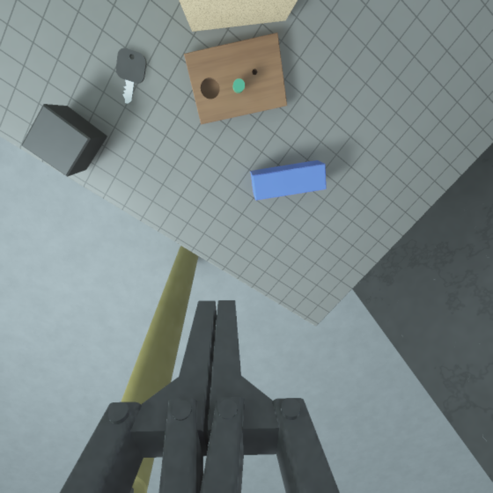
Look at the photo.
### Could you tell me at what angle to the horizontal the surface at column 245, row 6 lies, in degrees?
90 degrees.

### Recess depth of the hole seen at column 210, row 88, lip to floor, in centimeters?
0.9 centimetres.

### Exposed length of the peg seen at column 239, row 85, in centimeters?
1.6 centimetres.

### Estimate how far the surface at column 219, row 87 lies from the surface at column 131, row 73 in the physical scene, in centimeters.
7.8 centimetres.

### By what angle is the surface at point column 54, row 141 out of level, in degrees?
0 degrees.

